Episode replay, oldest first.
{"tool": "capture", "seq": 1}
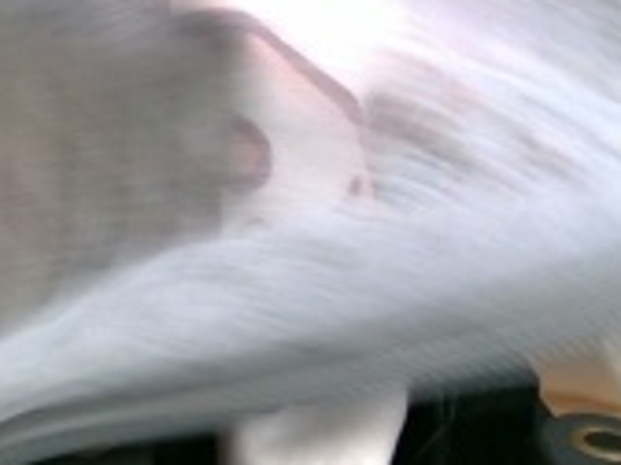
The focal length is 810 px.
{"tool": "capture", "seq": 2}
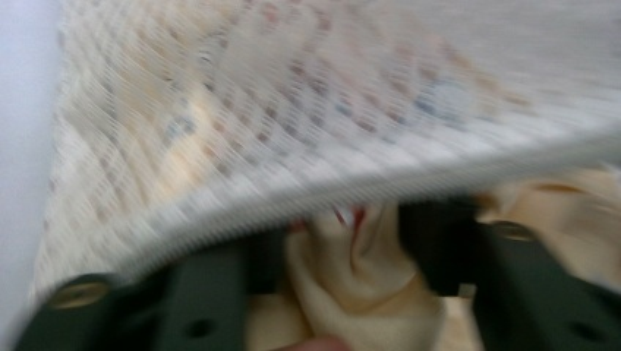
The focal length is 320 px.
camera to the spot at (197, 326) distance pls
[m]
0.051 metres
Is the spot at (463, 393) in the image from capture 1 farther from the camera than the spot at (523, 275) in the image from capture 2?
yes
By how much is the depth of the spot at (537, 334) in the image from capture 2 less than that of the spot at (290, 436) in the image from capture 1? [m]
0.027 metres
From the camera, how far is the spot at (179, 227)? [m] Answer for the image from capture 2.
0.067 metres
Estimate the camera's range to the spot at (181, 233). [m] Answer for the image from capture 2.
0.067 metres
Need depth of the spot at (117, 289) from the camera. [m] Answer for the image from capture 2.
0.060 metres
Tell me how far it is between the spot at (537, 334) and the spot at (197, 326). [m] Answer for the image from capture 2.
0.053 metres
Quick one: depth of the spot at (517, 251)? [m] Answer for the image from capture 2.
0.062 metres
